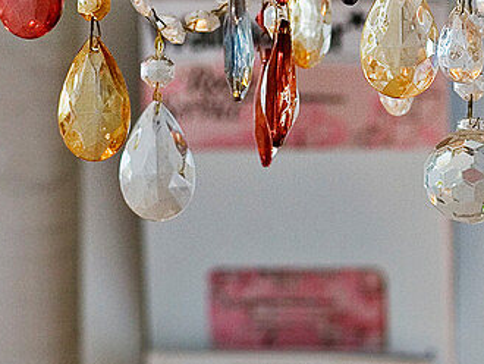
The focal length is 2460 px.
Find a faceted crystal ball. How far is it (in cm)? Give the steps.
Pixel: (471, 175)
Edges: (464, 223), (478, 119)
Apparent size = sqrt((478 - 464)**2 + (223 - 119)**2) = 105 px
True size ~ 4.3 cm
Depth = focal length * true size / apparent size = 2460 * 4.3 / 105 = 100.7 cm
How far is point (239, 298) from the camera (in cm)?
179.3
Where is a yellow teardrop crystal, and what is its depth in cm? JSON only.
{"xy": [401, 40], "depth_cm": 101.3}
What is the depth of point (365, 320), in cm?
177.8
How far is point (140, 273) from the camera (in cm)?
181.6
